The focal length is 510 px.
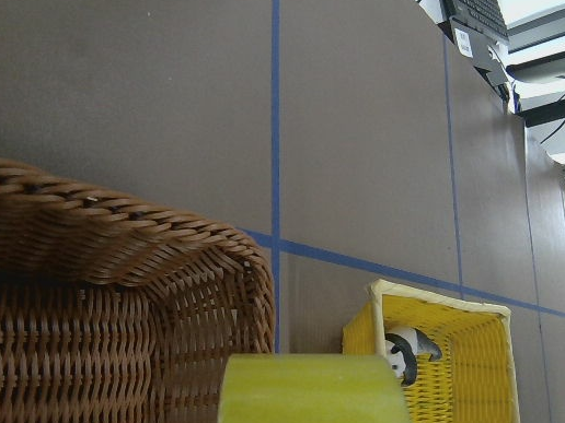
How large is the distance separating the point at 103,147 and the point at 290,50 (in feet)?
0.76

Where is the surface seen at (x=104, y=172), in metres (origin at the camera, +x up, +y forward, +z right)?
(0.023, 0.294, -0.104)

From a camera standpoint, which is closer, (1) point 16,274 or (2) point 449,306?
(1) point 16,274

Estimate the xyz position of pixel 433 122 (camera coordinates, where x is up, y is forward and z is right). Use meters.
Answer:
(0.123, 0.712, 0.208)

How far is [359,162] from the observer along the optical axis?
0.53 m

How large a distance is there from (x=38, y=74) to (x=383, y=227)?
15.00 inches

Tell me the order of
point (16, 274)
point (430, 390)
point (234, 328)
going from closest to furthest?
point (16, 274) < point (234, 328) < point (430, 390)

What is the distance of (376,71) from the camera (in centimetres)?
59.7

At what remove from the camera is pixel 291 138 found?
0.45m

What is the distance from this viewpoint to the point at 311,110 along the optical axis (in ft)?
1.56

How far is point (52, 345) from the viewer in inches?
9.65

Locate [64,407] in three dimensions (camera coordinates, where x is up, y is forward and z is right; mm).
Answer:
(-96, 244, -107)

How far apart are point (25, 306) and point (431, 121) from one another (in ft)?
1.96

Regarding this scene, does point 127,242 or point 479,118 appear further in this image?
point 479,118

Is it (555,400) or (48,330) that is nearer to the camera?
(48,330)

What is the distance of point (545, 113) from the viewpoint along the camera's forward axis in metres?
1.15

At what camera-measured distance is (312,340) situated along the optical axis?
0.42m

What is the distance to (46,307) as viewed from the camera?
9.69 inches

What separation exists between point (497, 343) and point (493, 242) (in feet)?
0.94

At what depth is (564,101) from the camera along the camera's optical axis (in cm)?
113.4

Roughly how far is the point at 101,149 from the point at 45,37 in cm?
6.7

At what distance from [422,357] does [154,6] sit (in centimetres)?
44.0

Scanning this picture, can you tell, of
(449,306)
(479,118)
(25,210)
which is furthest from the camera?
(479,118)
